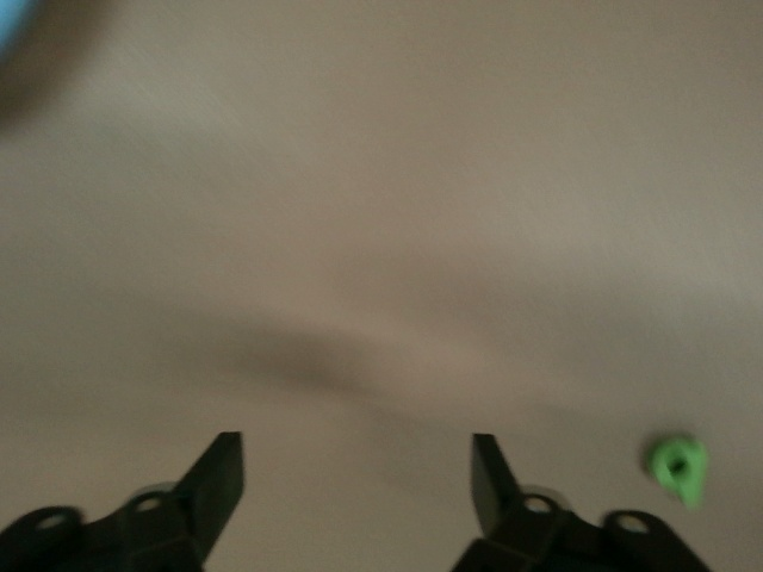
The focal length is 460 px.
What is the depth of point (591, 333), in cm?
21.8
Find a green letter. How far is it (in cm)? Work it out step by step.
Pixel: (680, 464)
Opposite edges: (649, 466), (705, 475)
Apparent size = sqrt((705 - 649)^2 + (475 - 466)^2) = 57 px
Actual size: about 2.9 cm
Distance = focal length * actual size / apparent size = 460 * 2.9 / 57 = 23.4 cm
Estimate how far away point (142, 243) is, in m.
0.203
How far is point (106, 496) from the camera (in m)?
0.225
